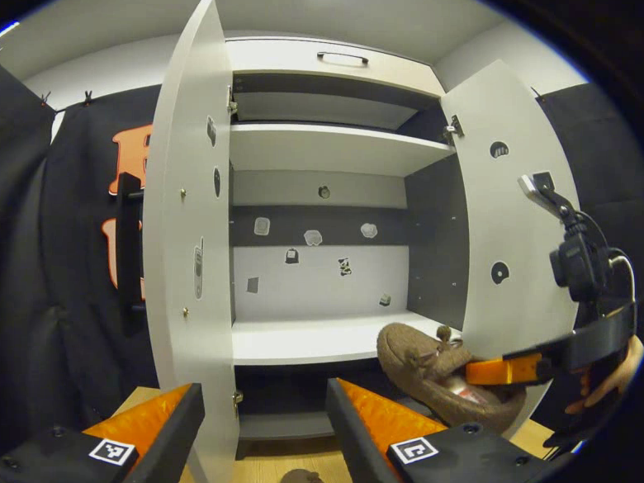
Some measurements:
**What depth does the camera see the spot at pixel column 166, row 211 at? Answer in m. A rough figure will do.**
The depth is 0.14 m.

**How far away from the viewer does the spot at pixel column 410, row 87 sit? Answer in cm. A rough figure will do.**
Its depth is about 50 cm.

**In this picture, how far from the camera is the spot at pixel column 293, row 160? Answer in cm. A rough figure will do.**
That's 61 cm.

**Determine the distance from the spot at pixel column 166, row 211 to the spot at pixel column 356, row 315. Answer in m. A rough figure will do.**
I get 0.62 m.

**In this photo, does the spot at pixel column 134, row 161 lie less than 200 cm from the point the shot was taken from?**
yes

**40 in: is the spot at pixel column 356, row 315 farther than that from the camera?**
no

